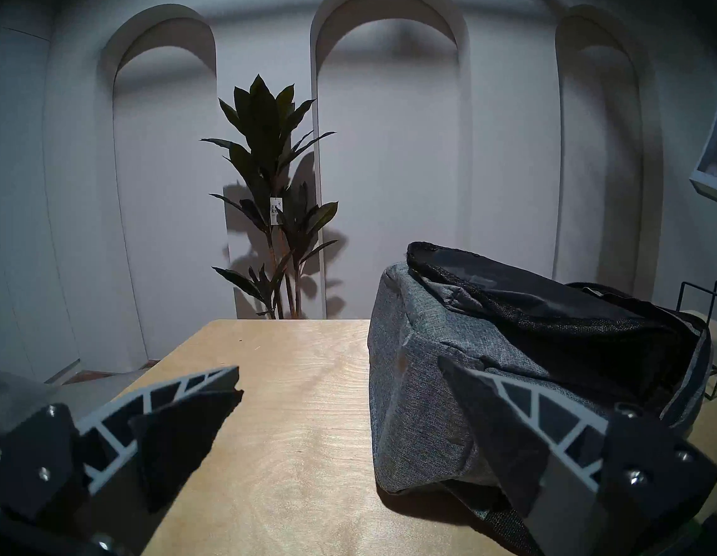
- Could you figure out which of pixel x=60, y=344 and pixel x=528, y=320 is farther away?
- pixel x=60, y=344
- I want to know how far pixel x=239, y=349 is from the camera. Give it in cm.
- 53 cm
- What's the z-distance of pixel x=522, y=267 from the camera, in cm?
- 165 cm
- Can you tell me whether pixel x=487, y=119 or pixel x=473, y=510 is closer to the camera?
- pixel x=473, y=510
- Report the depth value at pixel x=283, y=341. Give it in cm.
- 56 cm
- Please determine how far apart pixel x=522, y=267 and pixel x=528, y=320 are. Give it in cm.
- 165 cm
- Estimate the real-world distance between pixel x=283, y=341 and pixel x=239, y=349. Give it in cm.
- 8 cm
